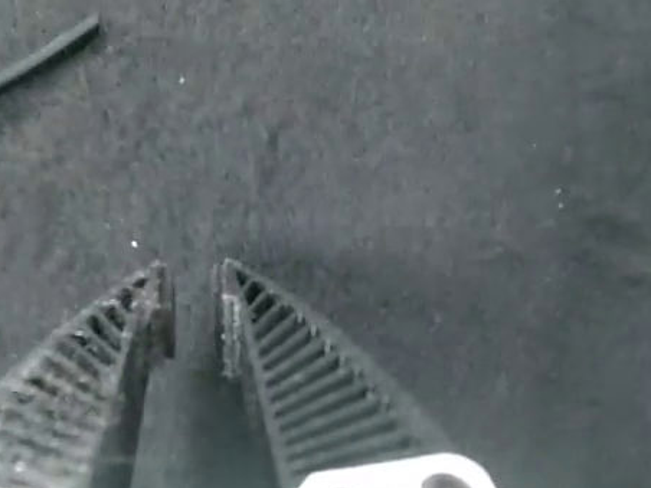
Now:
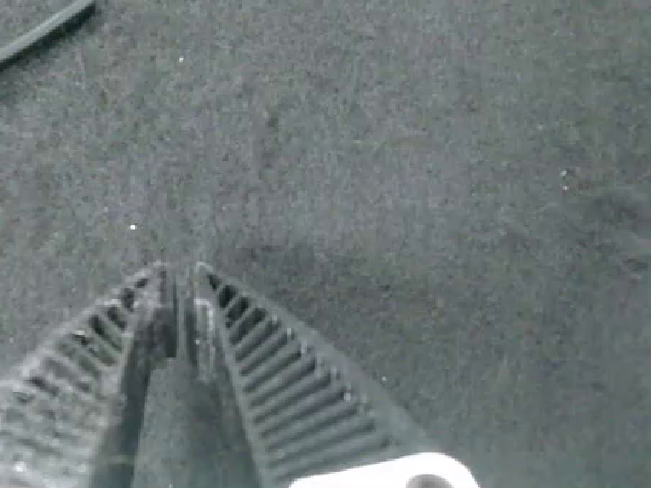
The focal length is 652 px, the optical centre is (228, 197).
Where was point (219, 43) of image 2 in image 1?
[220, 64]
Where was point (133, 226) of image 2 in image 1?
[134, 243]
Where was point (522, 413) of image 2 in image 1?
[521, 430]
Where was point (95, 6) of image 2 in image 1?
[99, 28]
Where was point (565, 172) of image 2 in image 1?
[560, 190]
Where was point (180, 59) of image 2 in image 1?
[182, 80]
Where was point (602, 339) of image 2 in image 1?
[600, 355]
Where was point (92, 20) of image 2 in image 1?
[96, 42]
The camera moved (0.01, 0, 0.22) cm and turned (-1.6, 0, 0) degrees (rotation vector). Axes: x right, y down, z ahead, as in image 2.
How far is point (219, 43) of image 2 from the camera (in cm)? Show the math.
Match in image 1: (220, 64)
Lens distortion: small
With the camera's turn undone = (220, 64) rotated by (1.6, 0, 0) degrees = (220, 45)
Disparity in y = 45 - 43 = 2 px, too small to triangulate
Estimated depth: about 14.5 cm
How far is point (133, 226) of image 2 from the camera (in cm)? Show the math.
Match in image 1: (134, 243)
Lens distortion: small
With the camera's turn undone = (134, 243) rotated by (1.6, 0, 0) degrees = (134, 225)
Disparity in x = 134 - 133 = 1 px, too small to triangulate
Estimated depth: about 13.8 cm
